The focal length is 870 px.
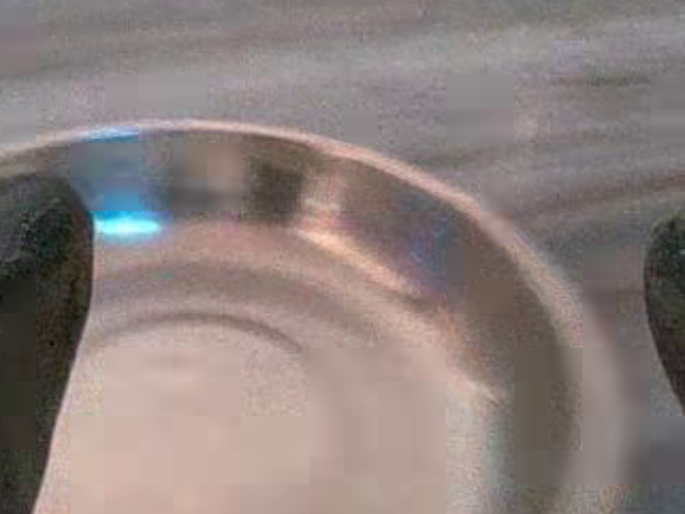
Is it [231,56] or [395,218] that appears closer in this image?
[395,218]

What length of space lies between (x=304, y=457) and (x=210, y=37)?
223 millimetres

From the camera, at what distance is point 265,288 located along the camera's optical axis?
8.66 inches

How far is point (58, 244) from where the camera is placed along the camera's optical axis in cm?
8.8

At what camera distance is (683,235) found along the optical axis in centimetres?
9.7

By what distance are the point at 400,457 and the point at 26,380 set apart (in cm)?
12.0

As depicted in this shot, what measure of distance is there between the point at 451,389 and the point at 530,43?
227 millimetres

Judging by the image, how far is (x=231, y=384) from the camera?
202 mm

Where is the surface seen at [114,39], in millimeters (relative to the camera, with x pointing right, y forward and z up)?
(-95, 350, 90)

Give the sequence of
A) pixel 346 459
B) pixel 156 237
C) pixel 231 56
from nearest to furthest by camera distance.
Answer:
pixel 346 459 → pixel 156 237 → pixel 231 56

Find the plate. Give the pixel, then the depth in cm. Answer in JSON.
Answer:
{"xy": [265, 367], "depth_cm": 20.6}

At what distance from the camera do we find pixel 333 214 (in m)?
0.227

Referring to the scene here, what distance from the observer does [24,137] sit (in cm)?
28.5

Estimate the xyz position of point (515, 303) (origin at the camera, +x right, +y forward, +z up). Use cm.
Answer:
(3.9, 19.8, -1.0)

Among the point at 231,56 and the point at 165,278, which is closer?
the point at 165,278

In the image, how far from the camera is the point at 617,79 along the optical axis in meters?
0.359

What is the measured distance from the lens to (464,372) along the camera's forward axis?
0.661 feet
